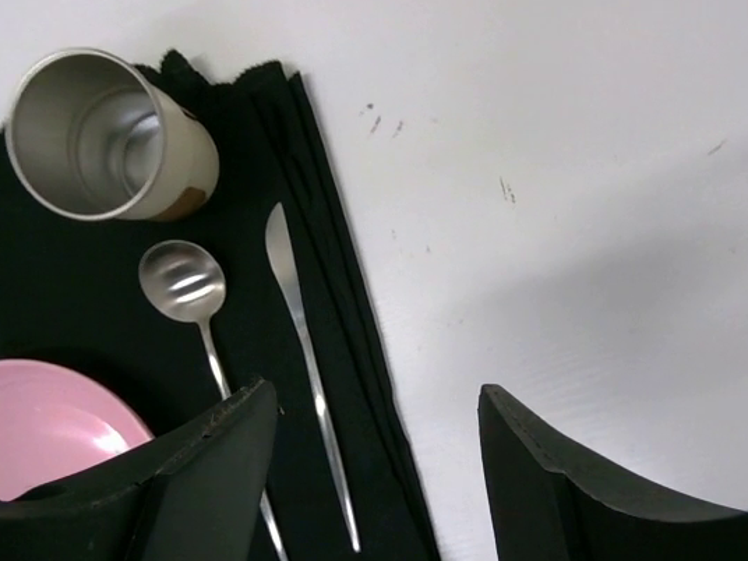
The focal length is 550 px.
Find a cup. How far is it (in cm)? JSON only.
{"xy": [106, 136], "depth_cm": 31.1}
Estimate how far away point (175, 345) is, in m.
0.339
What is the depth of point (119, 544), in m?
0.069
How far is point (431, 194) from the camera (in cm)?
32.6
